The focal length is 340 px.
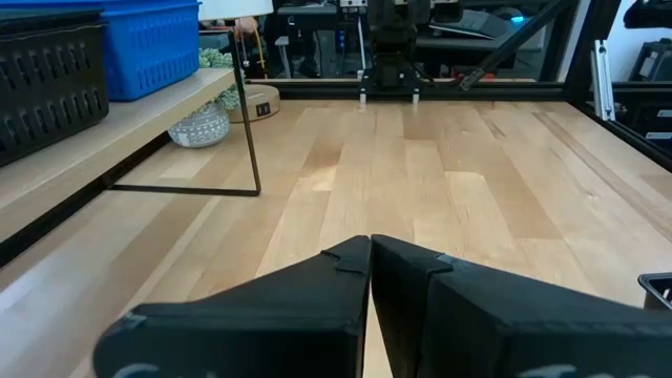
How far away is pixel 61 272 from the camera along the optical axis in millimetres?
336

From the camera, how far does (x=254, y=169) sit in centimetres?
43.2

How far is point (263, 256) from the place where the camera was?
0.352m

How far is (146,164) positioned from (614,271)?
63.2 cm

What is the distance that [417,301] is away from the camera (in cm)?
7.2

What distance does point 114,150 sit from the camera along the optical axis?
7.80 inches

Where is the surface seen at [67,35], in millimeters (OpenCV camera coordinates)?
(-154, -89, 191)

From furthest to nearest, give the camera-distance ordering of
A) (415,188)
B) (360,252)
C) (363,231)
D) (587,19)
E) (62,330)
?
(587,19) → (415,188) → (363,231) → (62,330) → (360,252)

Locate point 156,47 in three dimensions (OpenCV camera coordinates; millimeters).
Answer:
(-144, -114, 267)

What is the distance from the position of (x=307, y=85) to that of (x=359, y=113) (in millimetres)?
187

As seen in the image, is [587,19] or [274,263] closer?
[274,263]

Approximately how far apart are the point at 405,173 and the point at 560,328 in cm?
46.0

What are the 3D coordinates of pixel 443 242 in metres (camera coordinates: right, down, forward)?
(0.113, 0.055, 0.366)

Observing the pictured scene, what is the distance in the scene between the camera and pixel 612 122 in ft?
2.116

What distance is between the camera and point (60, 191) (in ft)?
0.539

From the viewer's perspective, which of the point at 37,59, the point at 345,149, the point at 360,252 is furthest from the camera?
the point at 345,149

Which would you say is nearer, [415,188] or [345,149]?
[415,188]

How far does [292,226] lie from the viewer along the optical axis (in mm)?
396

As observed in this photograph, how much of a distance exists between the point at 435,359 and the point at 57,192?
18.5cm

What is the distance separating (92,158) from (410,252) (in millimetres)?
184

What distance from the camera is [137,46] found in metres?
0.246

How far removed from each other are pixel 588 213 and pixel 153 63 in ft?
1.594

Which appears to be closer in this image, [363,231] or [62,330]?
[62,330]
